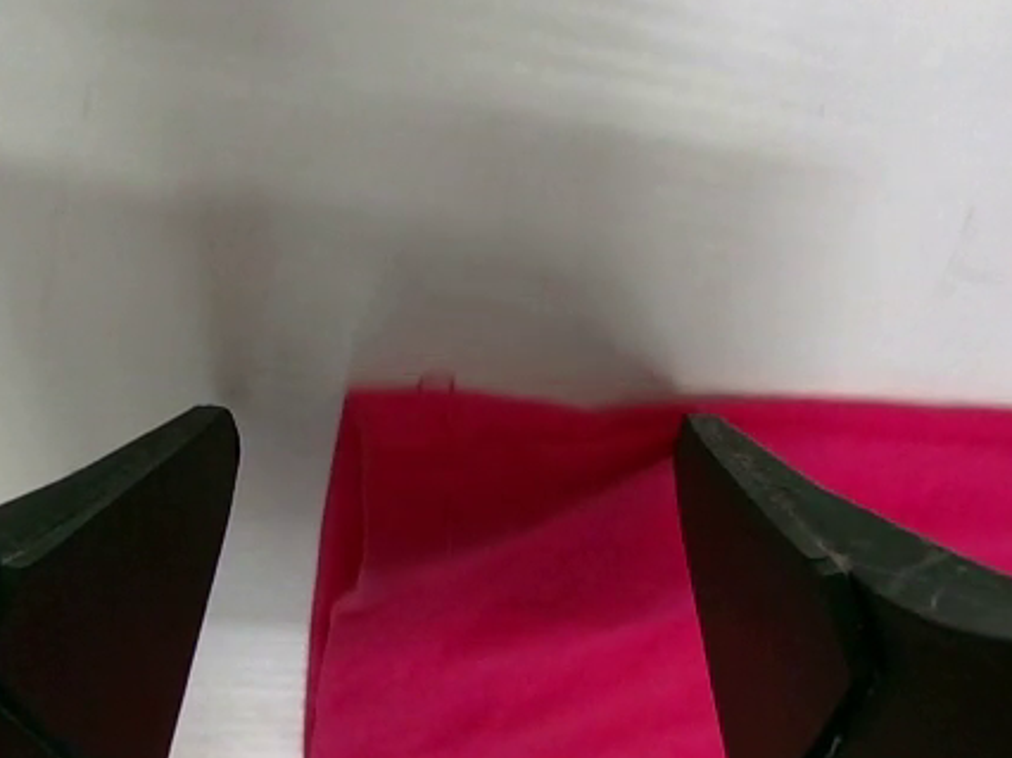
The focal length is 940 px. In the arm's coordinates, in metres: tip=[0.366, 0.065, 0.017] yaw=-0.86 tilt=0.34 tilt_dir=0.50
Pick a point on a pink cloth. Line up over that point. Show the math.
Pink cloth: pixel (514, 728)
Where the gripper would land: (448, 405)
Gap right in the picture ~ 0.012 m
Gap up in the picture ~ -0.089 m
Picture right, in the arm's axes = (cos(yaw), sin(yaw)) = (cos(-0.86), sin(-0.86)) = (0.652, -0.758)
Picture up, in the arm's axes = (-sin(yaw), cos(yaw)) = (0.758, 0.652)
Move = gap right * picture right + gap up * picture up = 0.012 * (0.652, -0.758) + (-0.089) * (0.758, 0.652) = (-0.060, -0.067) m
New position = tip + move = (0.366, 0.065) + (-0.060, -0.067) = (0.306, -0.002) m
Length of the move = sqrt((-0.060)**2 + (-0.067)**2) = 0.090 m
Lined up before the move (within 0.02 m)? 0.090 >= 0.02, so no
